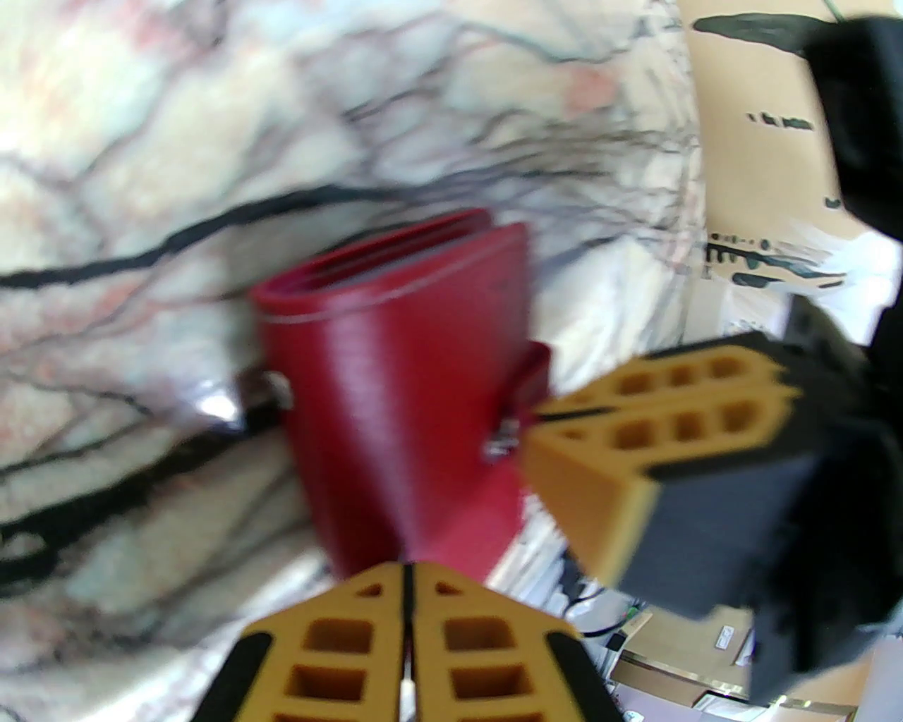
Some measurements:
### What is the fingertip distance to the card holder at pixel <396, 344>? [centimetres] No need to be exact. Don't use digits.
Five centimetres.

